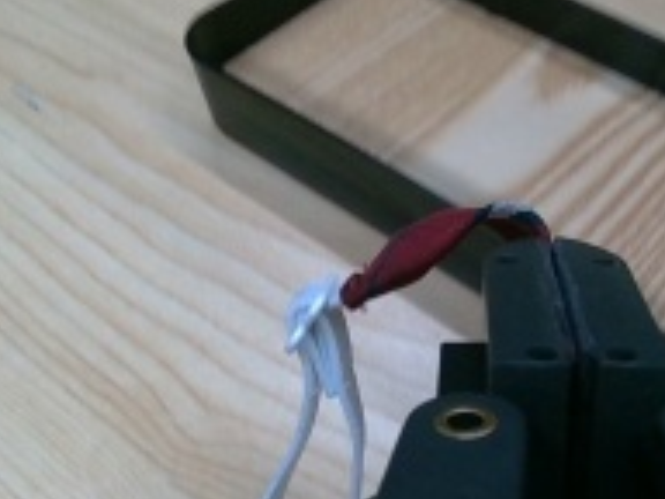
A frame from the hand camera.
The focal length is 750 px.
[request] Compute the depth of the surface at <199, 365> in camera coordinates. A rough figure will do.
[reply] Roughly 20 cm.
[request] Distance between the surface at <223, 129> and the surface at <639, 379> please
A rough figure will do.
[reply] 20 cm
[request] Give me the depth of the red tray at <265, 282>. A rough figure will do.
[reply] I don't see the red tray anywhere in the frame.
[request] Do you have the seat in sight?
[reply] No
